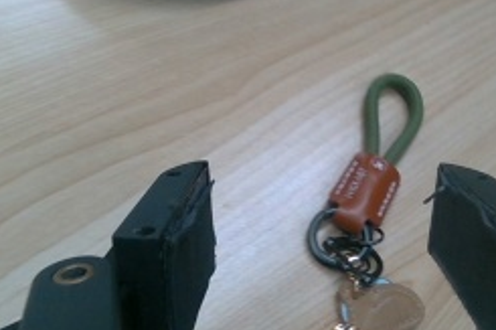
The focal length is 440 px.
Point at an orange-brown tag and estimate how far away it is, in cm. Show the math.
Location: (365, 187)
Edge pixels: (339, 182), (388, 206)
Size in the image = √((388 − 339)² + (206 − 182)²) = 55 px
Real size ≈ 2.4 cm
Depth = focal length × real size ÷ size in the image = 440 × 2.4 ÷ 55 = 19.2 cm
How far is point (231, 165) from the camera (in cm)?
19.7
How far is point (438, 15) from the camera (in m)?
0.289
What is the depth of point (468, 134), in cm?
24.2
